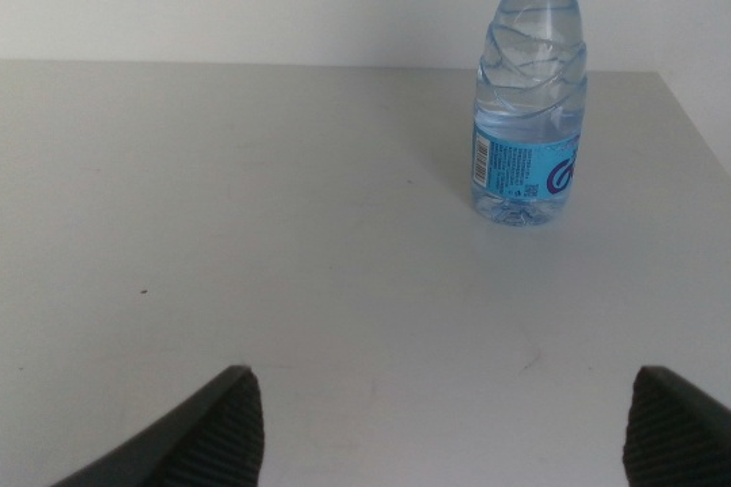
Up or down, going by the wrist camera, to point the end effector at the bottle? Answer: Up
Could you work out how far sideways the hand needs to shift to line up with the bottle? No need to be exact. Don't use digits. Answer: Fifty-six millimetres right
How far ahead of the fingertips is the bottle, measured along the gripper's pointing direction? No need to be exact. Don't use digits. Answer: Two hundred forty-four millimetres
